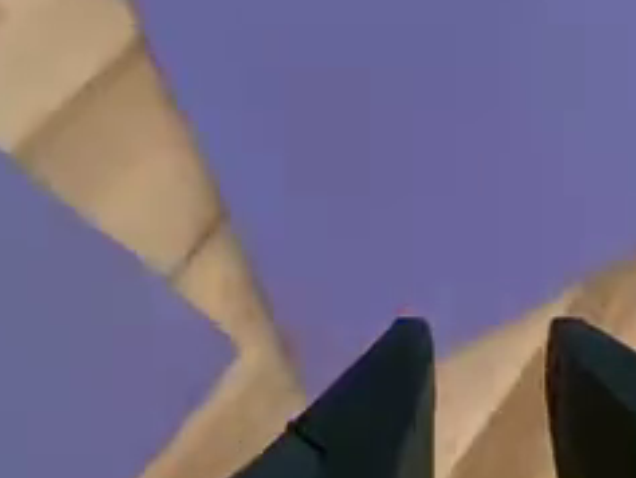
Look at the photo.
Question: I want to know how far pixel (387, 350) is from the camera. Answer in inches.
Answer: 3.6 in, roughly.

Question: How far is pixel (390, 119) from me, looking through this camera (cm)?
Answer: 38.8 cm.

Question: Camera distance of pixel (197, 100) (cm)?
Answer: It's about 37.8 cm away.

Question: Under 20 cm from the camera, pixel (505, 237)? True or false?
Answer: False

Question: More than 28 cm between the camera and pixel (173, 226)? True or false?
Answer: True

